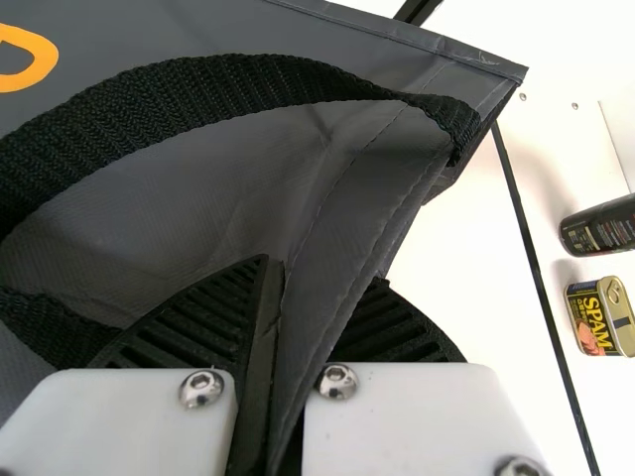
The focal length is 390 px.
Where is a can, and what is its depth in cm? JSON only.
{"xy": [598, 306], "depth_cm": 48.0}
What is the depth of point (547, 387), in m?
0.457
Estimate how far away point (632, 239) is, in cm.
46.0
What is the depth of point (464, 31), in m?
0.463
